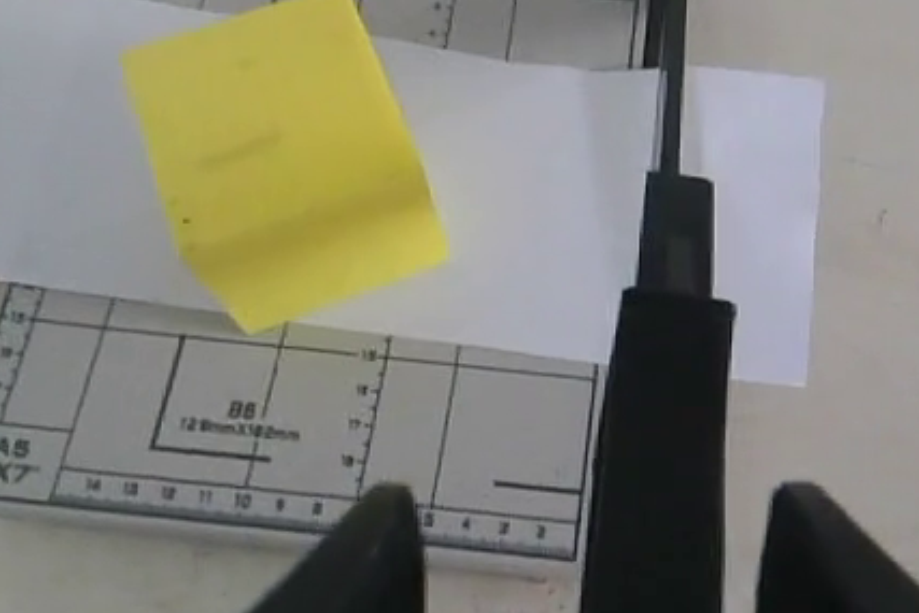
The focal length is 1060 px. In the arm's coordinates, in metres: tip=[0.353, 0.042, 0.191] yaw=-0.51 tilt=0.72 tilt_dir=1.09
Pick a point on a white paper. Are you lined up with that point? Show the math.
White paper: at (33, 179)
Spot straight below the gripper: (597, 579)
Offset right in the image ≈ -0.170 m
Offset up in the image ≈ 0.126 m
Image right, in the arm's axes = (cos(yaw), sin(yaw)) = (cos(-0.51), sin(-0.51)) = (0.873, -0.488)
Image up, in the arm's axes = (-sin(yaw), cos(yaw)) = (0.488, 0.873)
Move = offset right × image right + offset up × image up = -0.170 × (0.873, -0.488) + 0.126 × (0.488, 0.873) = (-0.087, 0.193) m
New position = tip + move = (0.353, 0.042) + (-0.087, 0.193) = (0.266, 0.235) m
Length of the move = √((-0.087)² + 0.193²) = 0.212 m
Lined up (within 0.02 m)? 0.212 ≥ 0.02, so no
